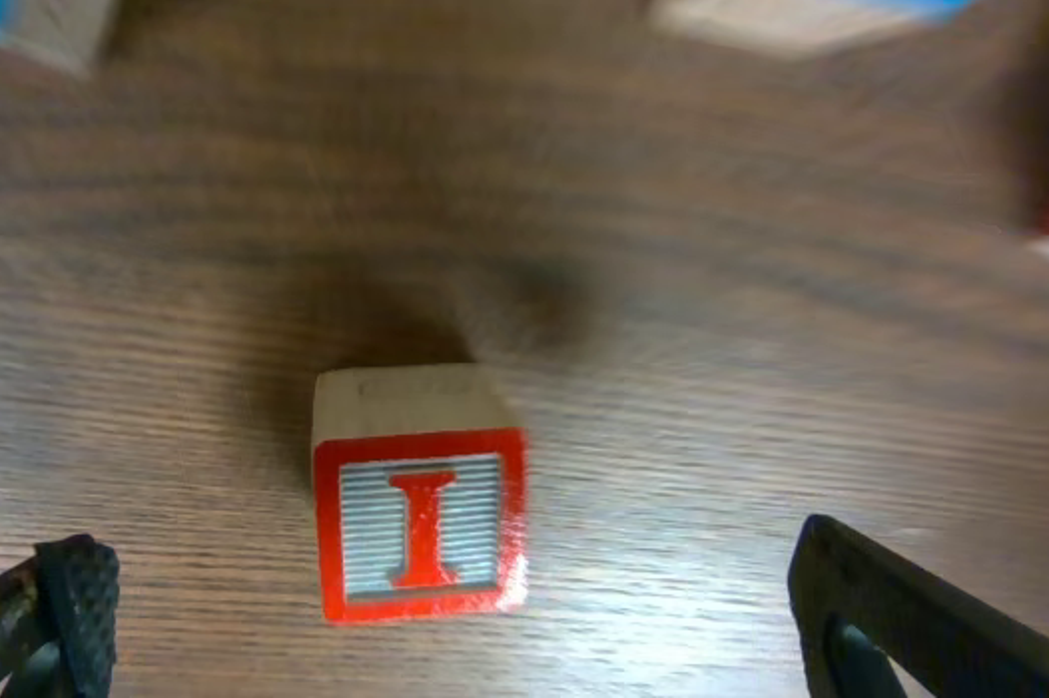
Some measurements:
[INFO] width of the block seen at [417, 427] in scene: 29 mm.
